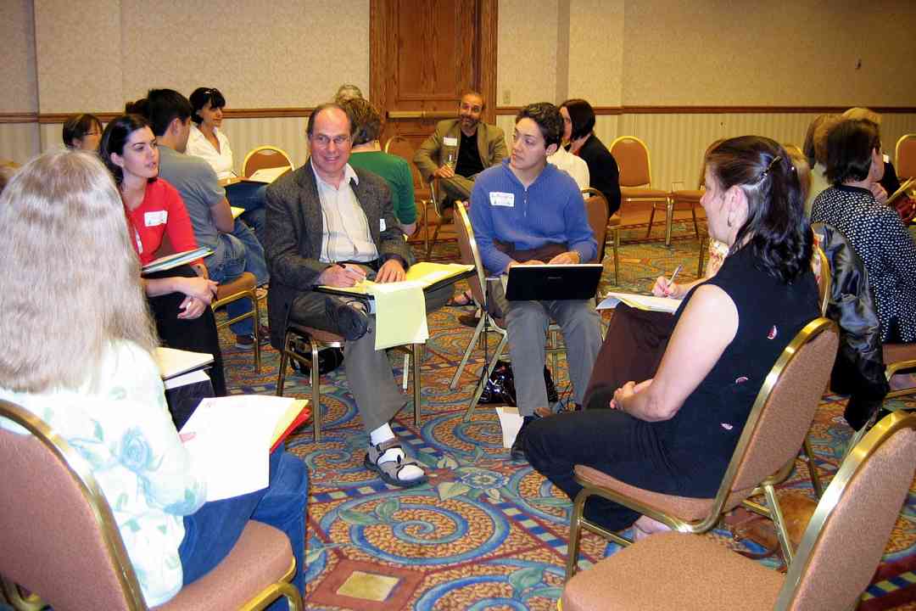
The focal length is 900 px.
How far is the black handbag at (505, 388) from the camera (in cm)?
421.1
